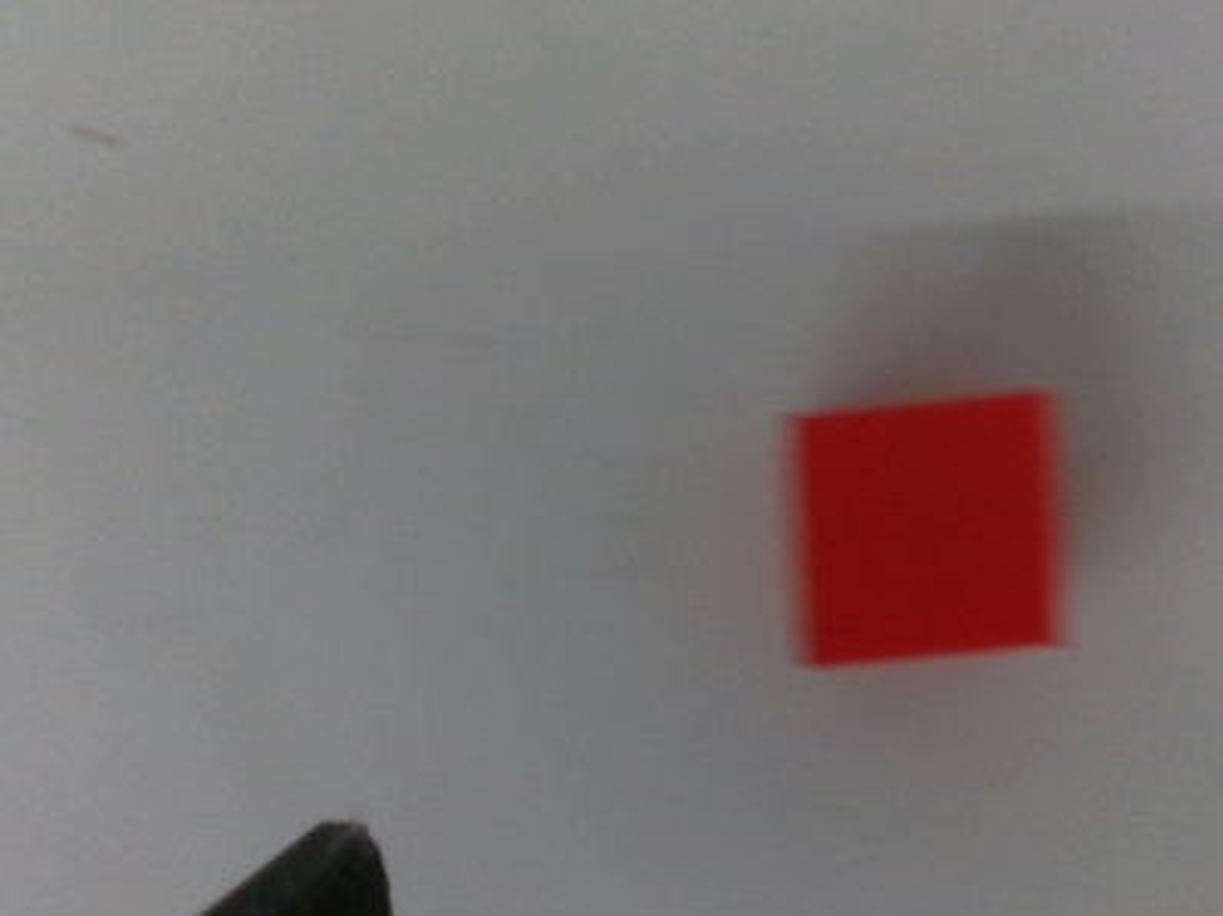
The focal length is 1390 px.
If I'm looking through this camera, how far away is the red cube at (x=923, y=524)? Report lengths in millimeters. 251 millimeters
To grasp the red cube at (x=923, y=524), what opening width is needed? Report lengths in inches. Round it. 2 inches
